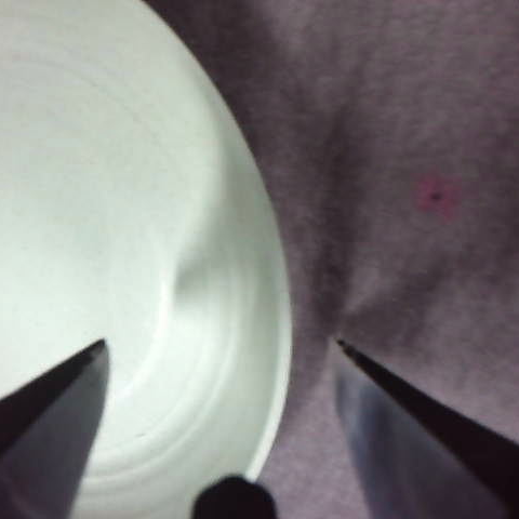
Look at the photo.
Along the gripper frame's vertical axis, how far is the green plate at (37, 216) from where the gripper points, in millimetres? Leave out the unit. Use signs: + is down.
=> -24
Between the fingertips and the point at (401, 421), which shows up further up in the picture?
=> the fingertips
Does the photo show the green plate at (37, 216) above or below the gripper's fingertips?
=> above
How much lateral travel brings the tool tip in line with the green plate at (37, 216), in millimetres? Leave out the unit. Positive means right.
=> -66
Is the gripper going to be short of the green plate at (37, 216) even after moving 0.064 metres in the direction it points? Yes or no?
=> no
